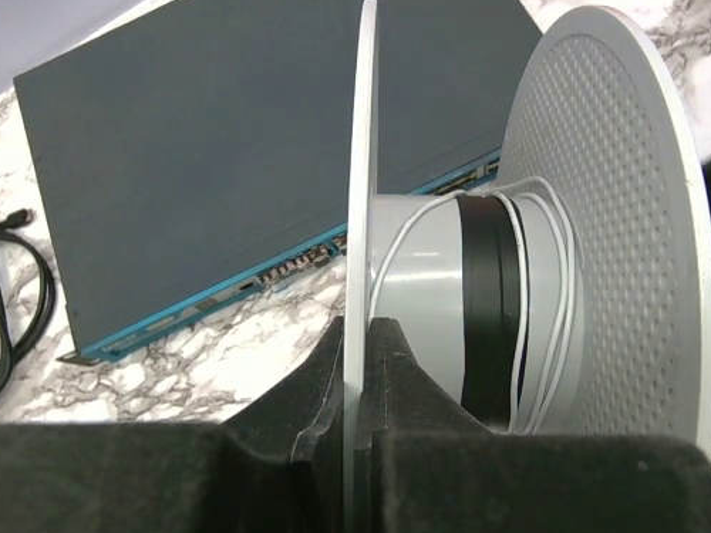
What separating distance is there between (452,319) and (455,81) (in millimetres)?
339

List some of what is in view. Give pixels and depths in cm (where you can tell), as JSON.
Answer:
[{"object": "thin white wire", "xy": [524, 313]}, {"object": "black band", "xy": [487, 300]}, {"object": "gray spool", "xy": [424, 284], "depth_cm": 15.4}]

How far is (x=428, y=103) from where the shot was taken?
17.52 inches

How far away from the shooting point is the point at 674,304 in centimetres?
10.9

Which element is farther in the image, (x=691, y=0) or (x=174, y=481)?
(x=691, y=0)

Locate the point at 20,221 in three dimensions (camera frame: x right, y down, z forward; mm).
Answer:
(-313, -43, 539)

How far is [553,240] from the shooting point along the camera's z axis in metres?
0.16

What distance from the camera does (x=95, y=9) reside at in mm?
593

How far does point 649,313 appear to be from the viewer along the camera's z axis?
118mm

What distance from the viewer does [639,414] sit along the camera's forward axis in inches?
4.76

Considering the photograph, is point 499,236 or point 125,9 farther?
point 125,9

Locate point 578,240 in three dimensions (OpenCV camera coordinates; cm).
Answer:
(6.2, -0.7, 15.2)

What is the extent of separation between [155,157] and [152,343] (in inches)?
6.23

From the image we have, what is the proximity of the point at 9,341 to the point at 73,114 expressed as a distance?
208 mm

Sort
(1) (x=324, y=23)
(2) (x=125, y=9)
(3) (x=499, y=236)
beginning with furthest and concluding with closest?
(2) (x=125, y=9) → (1) (x=324, y=23) → (3) (x=499, y=236)

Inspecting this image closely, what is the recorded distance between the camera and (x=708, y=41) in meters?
0.46

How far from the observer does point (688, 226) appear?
0.340 feet

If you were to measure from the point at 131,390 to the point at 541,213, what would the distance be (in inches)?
16.14
